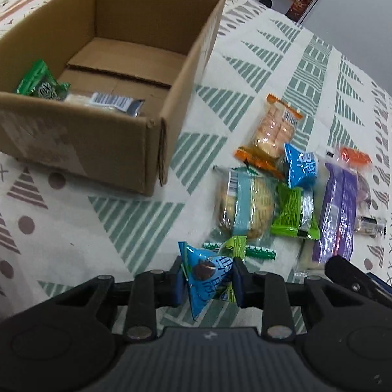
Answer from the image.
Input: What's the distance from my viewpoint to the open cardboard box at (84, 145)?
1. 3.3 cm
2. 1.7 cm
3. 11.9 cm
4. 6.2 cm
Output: 3. 11.9 cm
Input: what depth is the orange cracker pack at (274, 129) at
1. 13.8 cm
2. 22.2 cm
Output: 2. 22.2 cm
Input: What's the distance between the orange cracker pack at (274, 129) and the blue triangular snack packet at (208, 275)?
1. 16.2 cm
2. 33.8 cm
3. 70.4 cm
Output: 1. 16.2 cm
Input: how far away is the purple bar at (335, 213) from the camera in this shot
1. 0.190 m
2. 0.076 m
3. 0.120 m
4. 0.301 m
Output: 1. 0.190 m
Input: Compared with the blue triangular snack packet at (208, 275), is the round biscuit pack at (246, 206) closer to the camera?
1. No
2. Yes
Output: 1. No
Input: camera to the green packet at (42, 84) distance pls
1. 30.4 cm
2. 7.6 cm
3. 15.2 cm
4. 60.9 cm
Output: 3. 15.2 cm
